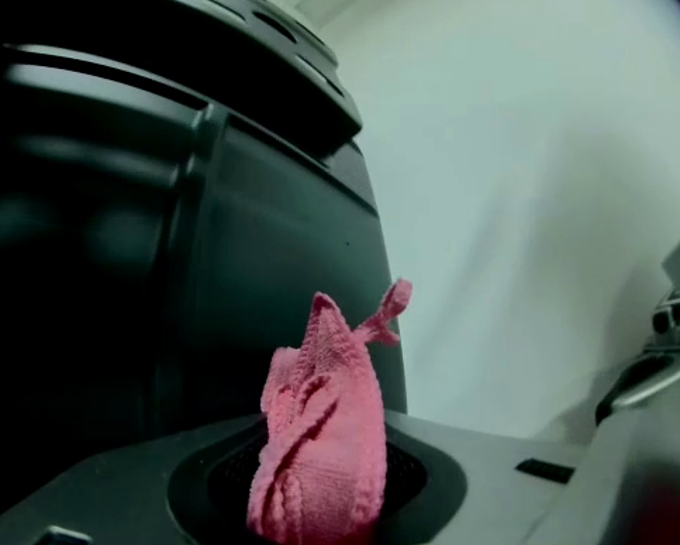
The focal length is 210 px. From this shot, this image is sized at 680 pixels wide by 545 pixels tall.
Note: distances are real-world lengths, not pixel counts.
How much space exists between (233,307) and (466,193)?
0.393 m

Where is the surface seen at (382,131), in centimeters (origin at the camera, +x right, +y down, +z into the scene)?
(10.3, -32.7, 46.2)

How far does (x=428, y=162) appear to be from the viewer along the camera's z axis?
0.387 m

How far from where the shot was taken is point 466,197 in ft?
1.119

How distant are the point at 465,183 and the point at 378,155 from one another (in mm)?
197

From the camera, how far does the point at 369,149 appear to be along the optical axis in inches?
18.48

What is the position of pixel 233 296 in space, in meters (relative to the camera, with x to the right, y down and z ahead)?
(-0.070, 0.015, 0.128)

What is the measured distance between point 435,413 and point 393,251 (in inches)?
11.18

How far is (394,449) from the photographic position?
66 millimetres

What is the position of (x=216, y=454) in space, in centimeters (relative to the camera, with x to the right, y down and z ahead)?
(-4.4, 6.6, 5.2)

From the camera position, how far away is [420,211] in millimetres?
379

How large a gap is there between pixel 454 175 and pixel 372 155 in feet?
0.611

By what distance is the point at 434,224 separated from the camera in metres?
0.365

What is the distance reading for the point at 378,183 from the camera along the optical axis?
1.424 ft

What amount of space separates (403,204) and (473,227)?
13.0cm

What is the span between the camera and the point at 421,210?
0.379m

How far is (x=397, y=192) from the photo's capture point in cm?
40.7
